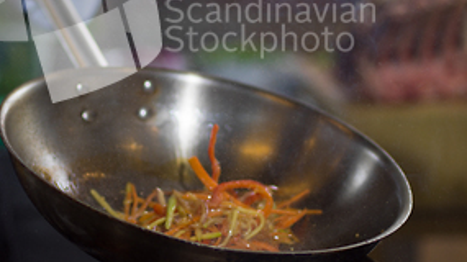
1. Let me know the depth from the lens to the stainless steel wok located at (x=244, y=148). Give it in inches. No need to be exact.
41 inches
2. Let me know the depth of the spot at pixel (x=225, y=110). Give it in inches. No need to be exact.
41 inches
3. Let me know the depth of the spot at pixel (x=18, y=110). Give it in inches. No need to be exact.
39 inches
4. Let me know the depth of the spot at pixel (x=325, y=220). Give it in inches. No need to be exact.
39 inches
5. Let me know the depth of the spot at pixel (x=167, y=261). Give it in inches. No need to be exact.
35 inches
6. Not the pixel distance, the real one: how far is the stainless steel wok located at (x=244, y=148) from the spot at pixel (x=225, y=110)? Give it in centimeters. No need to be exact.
4 centimeters
